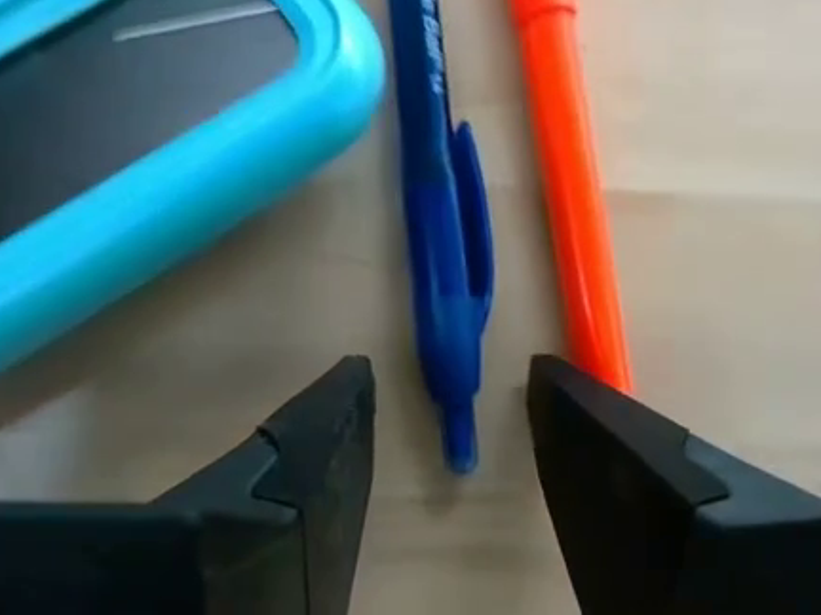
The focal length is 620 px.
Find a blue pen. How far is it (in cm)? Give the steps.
Position in the image: (441, 167)
Edges: (406, 204), (483, 197)
Size in the image = √((483 - 406)² + (204 - 197)²) = 77 px
Physical size ≈ 1.4 cm
Depth = focal length · physical size / size in the image = 620 · 1.4 / 77 = 11.3 cm
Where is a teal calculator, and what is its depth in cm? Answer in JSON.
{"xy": [78, 90], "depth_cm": 9.0}
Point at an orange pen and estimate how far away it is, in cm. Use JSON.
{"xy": [546, 57], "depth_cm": 11.6}
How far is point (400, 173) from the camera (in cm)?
11.7
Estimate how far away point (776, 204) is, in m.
0.12
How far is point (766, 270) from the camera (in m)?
0.12
